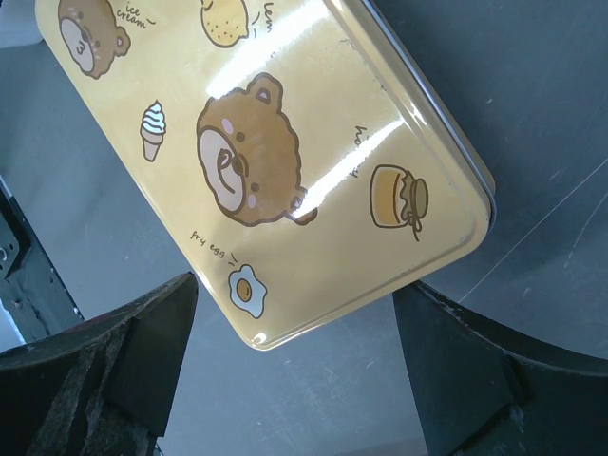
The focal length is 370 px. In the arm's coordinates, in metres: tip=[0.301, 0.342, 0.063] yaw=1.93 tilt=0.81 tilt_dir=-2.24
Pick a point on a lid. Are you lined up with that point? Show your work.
Lid: at (313, 184)
Where the gripper would land, going straight down: (294, 281)
Offset right in the image ≈ 0.012 m
Offset up in the image ≈ 0.039 m
Image right, in the arm's axes = (cos(yaw), sin(yaw)) = (cos(1.93), sin(1.93)) = (-0.352, 0.936)
Image up, in the arm's axes = (-sin(yaw), cos(yaw)) = (-0.936, -0.352)
Move = offset right × image right + offset up × image up = 0.012 × (-0.352, 0.936) + 0.039 × (-0.936, -0.352) = (-0.041, -0.002) m
New position = tip + move = (0.301, 0.342) + (-0.041, -0.002) = (0.260, 0.340) m
Distance to move = √((-0.041)² + (-0.002)²) = 0.041 m
Lined up (within 0.02 m)? 0.041 ≥ 0.02, so no
